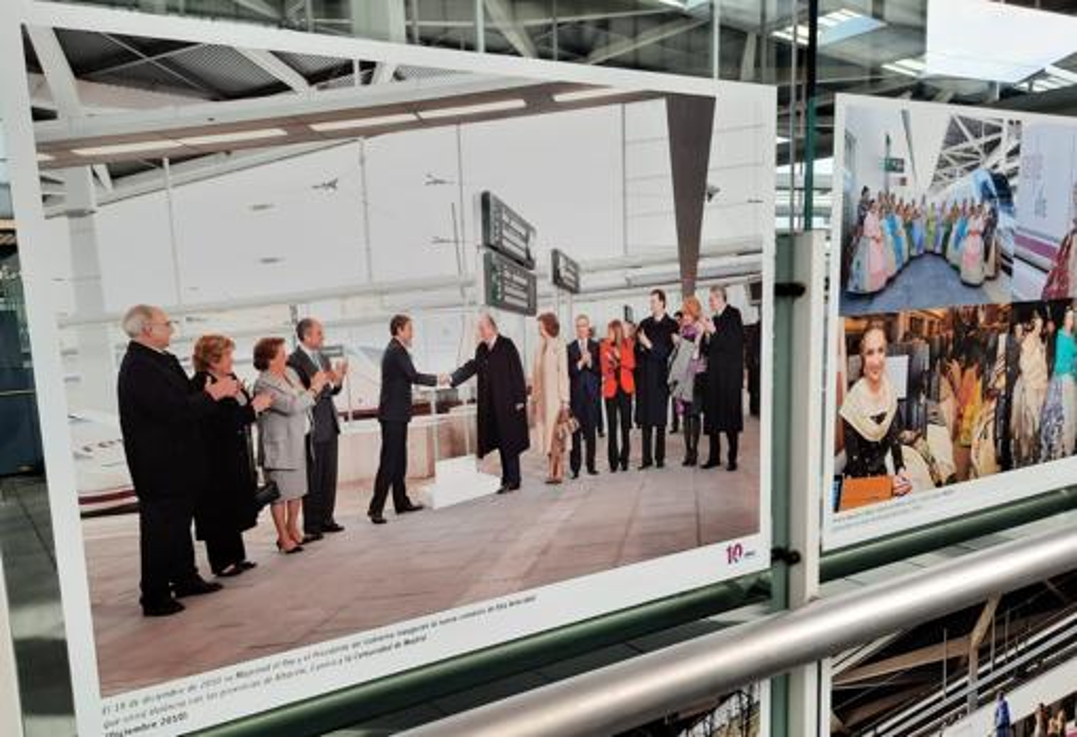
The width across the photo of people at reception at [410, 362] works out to 0.8 m.
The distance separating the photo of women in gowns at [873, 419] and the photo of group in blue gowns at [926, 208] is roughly 0.3 m.
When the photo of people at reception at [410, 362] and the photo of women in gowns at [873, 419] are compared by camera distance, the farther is the photo of women in gowns.
